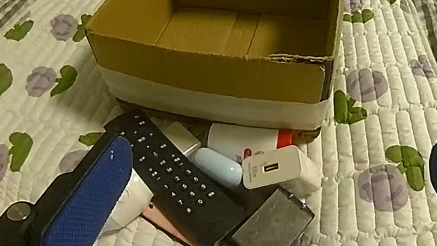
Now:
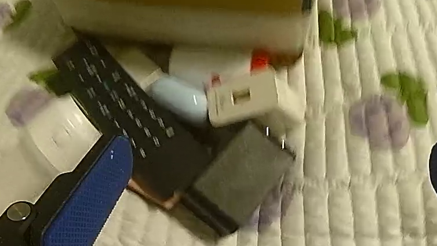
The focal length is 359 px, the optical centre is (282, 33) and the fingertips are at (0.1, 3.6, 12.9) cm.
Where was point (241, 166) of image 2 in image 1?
[269, 222]
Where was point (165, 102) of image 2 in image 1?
[205, 169]
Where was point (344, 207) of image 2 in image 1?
out of view
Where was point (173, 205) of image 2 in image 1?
out of view
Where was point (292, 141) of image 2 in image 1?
[311, 204]
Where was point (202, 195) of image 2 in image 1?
[238, 245]
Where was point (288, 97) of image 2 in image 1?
[308, 167]
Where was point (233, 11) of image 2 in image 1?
[264, 98]
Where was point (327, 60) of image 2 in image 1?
[341, 137]
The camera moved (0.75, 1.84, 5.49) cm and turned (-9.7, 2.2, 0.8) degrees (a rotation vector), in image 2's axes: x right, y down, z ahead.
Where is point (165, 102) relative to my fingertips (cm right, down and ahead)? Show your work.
Same point in image 1: (205, 169)
Lens distortion: large, but it has little effect on this depth
With the camera's turn undone = (205, 169) rotated by (9.7, -2.2, -0.8) degrees = (196, 105)
Parallax in x = 196 - 165 = 31 px
Pixels from centre = 196 - 282 = -86 px
Depth = (focal length * move right - pixels from centre * move ahead) / parallax = (359 * 0.75 - (-86) * 5.49) / 31 = (269.25 - (-472.14)) / 31 = 741.39 / 31 = 23.9 cm
Right of the camera: about -8.2 cm
Down from the camera: about 4.9 cm
Offset = (right, down, depth) - fingertips = (-8.2, 4.9, 23.9) - (0.1, 3.6, 12.9) = (-8.3, 1.3, 11.0) cm
If I closed now, would that point be between the fingertips? no
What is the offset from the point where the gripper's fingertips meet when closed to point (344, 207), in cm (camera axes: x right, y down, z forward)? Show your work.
Same point in image 1: out of view, so can't triangulate
Depth by eye: about 20.3 cm
Right of the camera: about 3.9 cm
Down from the camera: about 10.9 cm
Offset = (right, down, depth) - fingertips = (3.9, 10.9, 20.3) - (0.1, 3.6, 12.9) = (3.8, 7.3, 7.4) cm
If I closed now, would that point be between the fingertips? no
